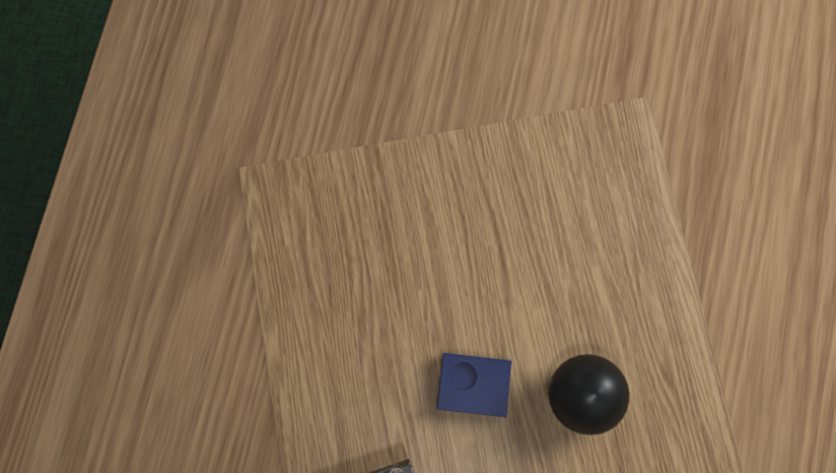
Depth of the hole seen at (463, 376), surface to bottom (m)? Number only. 0.004
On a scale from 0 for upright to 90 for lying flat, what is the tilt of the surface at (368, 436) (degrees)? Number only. 90
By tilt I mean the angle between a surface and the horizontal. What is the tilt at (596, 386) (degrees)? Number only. 9
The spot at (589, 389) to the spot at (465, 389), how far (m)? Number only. 0.121
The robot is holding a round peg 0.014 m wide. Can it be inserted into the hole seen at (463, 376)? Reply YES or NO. YES.
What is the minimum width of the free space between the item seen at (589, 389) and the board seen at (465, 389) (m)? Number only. 0.037
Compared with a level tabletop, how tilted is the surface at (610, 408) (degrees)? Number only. 30
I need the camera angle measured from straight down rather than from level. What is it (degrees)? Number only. 12
